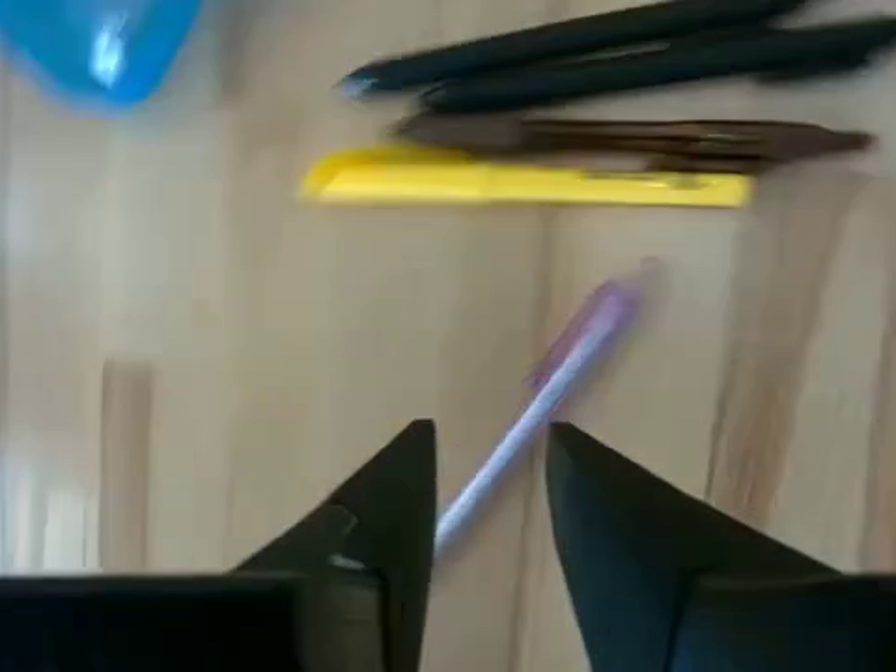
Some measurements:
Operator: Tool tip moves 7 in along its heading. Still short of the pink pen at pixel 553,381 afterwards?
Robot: no
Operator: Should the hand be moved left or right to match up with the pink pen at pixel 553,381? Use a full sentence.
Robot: In the photo, the pink pen at pixel 553,381 is found to the right of the gripper.
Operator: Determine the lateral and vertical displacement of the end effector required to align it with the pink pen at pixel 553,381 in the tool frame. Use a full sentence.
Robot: To line the gripper up with the pink pen at pixel 553,381 in its own frame, it should move 1.1 in to the right and 0.9 in down.
